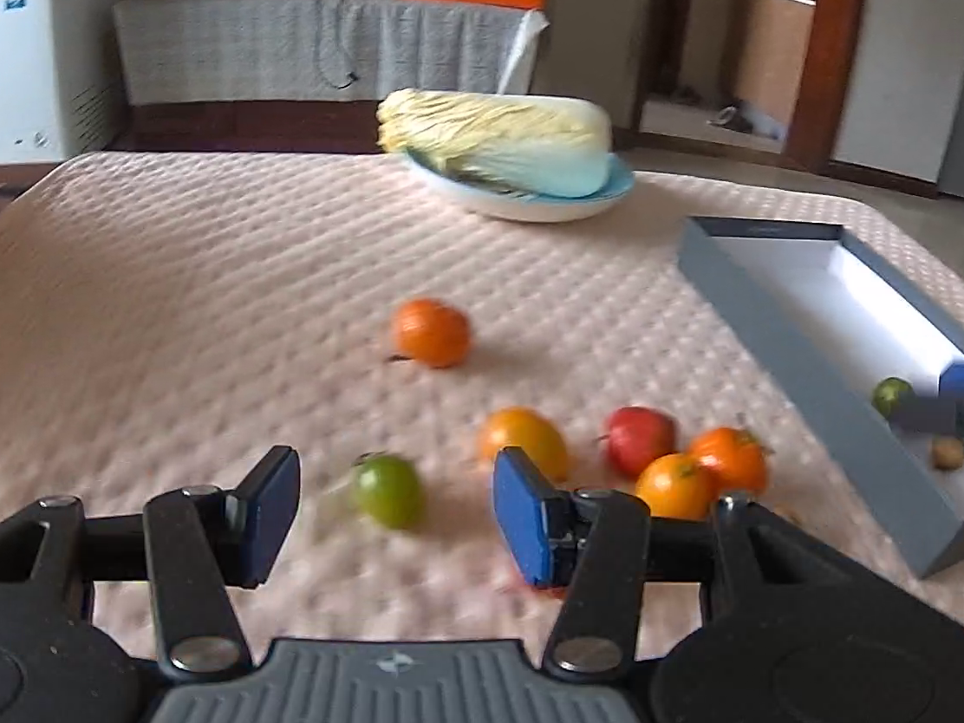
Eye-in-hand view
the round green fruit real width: 1 inch
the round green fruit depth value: 10 inches
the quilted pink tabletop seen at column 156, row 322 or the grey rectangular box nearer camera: the grey rectangular box
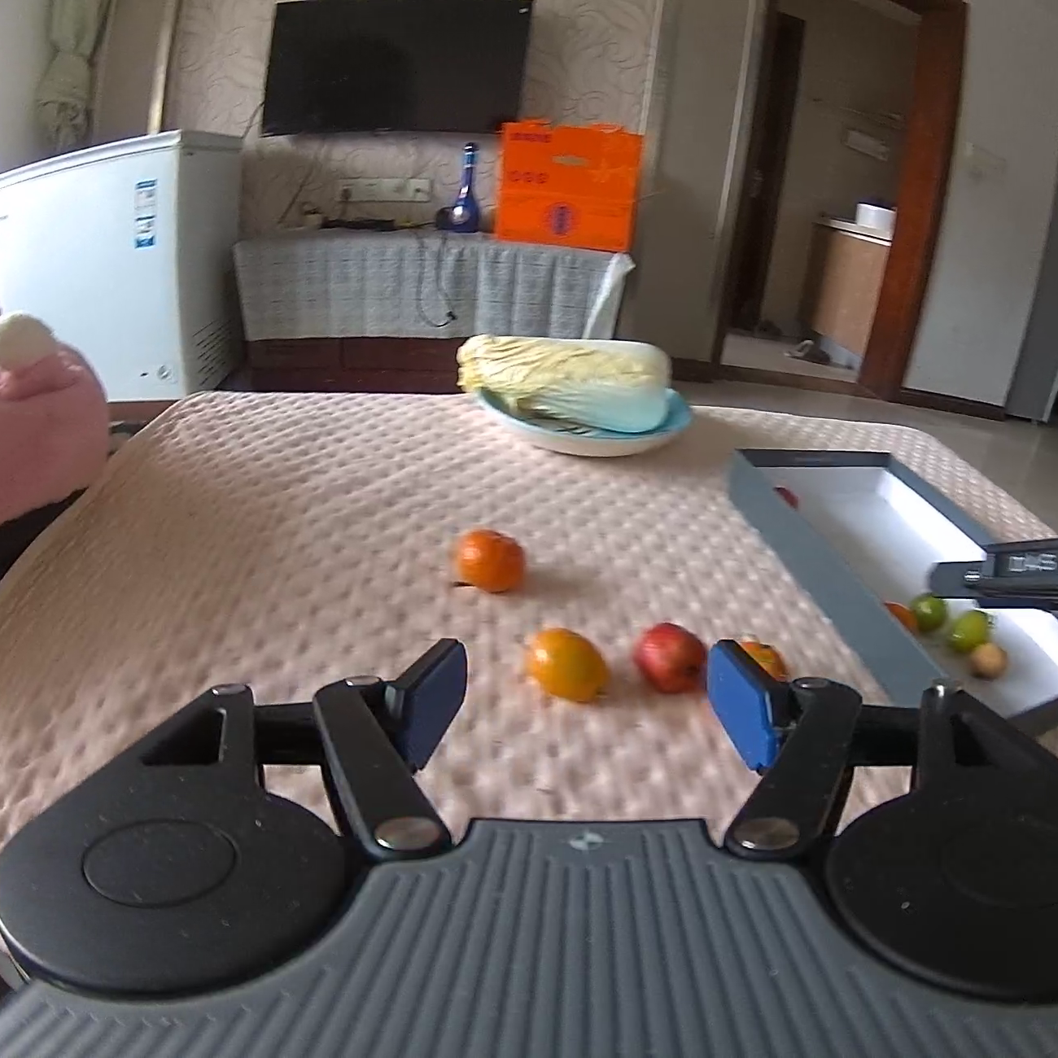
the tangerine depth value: 13 inches
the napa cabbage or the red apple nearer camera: the red apple
